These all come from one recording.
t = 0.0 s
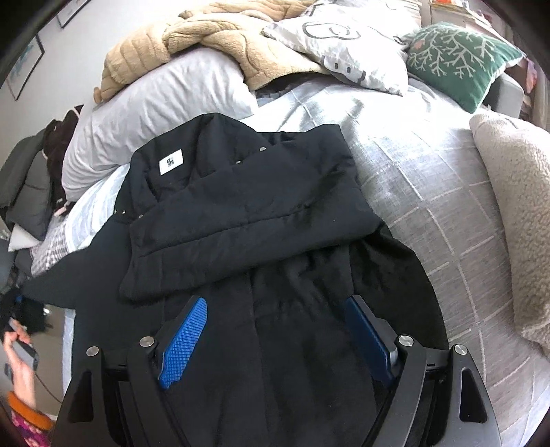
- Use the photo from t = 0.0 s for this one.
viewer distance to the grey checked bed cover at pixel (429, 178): 8.0 inches
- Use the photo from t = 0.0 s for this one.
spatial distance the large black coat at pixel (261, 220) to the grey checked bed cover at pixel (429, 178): 8.5 inches
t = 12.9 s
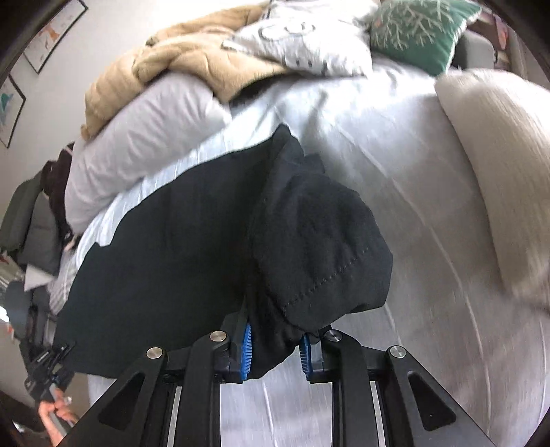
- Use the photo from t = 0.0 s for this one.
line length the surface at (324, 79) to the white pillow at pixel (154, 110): 16.5 inches
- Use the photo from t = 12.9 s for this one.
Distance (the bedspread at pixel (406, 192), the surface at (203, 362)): 9.3 inches
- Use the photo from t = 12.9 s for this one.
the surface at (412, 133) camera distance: 8.7 inches
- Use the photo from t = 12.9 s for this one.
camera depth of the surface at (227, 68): 14.5 inches
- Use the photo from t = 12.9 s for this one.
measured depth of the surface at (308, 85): 15.3 inches
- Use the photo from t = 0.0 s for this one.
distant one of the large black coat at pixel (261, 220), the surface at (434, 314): the large black coat at pixel (261, 220)
